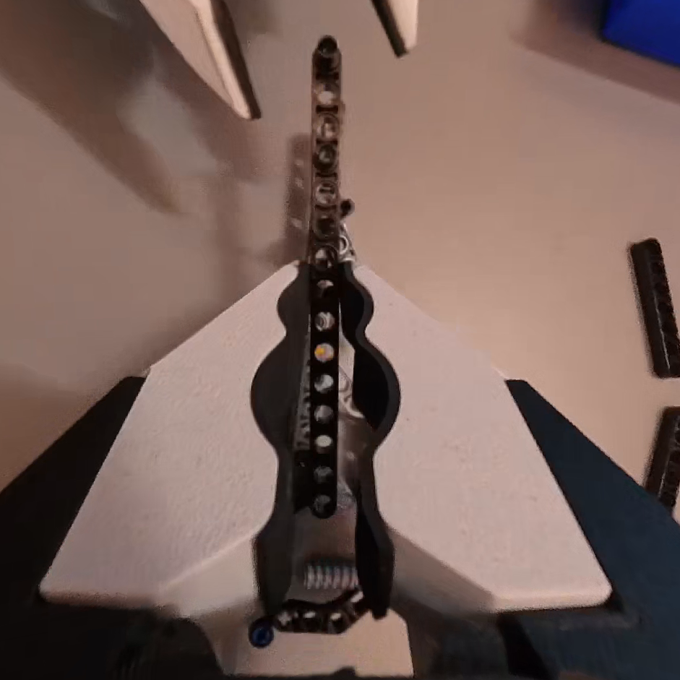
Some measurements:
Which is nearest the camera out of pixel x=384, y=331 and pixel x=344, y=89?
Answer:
Pixel x=384, y=331
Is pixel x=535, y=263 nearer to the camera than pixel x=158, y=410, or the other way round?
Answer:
Pixel x=158, y=410
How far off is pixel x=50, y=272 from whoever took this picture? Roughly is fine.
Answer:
8 inches
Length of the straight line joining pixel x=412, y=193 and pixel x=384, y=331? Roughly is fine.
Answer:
5 inches
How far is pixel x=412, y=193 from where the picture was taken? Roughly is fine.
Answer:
9 inches
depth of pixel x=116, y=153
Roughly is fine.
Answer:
8 inches
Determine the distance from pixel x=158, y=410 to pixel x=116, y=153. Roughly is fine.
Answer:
6 inches
